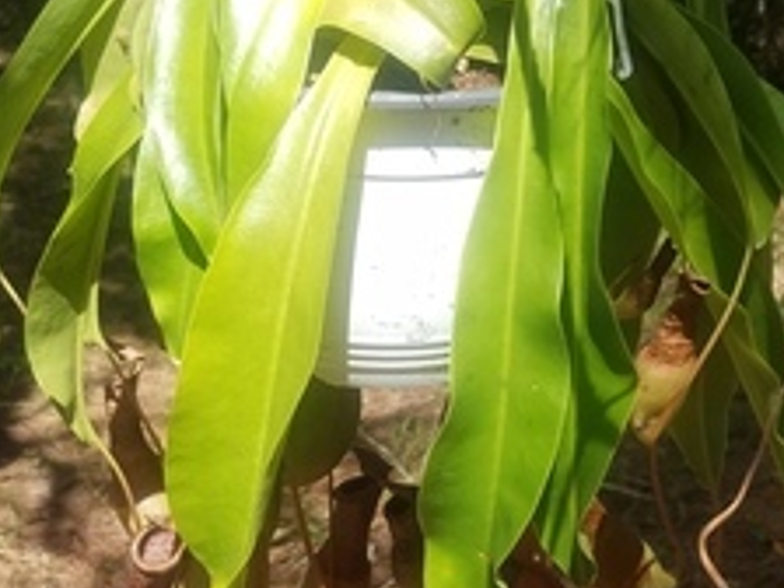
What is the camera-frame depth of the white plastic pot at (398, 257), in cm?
87.2
